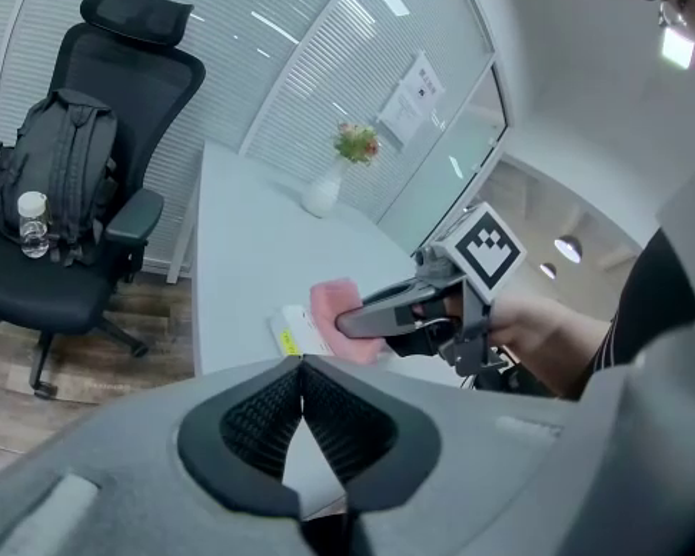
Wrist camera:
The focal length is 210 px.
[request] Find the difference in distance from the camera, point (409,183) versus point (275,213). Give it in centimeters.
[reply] 105.1
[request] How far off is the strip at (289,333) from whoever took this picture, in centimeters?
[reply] 20.3
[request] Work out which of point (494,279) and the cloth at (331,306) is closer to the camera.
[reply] point (494,279)
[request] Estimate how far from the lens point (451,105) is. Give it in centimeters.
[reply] 119.3
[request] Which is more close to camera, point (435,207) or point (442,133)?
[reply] point (442,133)
